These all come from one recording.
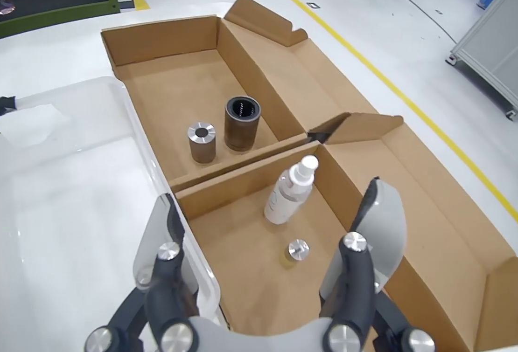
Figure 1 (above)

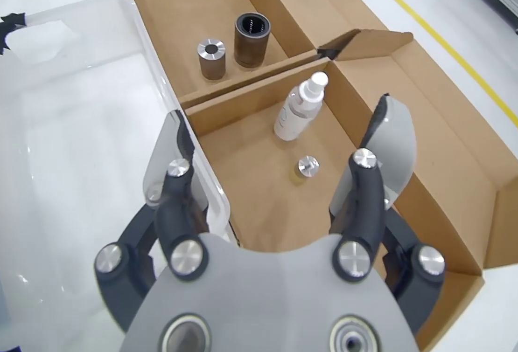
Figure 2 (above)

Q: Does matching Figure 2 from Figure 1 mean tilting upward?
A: no
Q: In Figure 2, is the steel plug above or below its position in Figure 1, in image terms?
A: above
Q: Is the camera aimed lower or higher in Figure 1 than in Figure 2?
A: higher
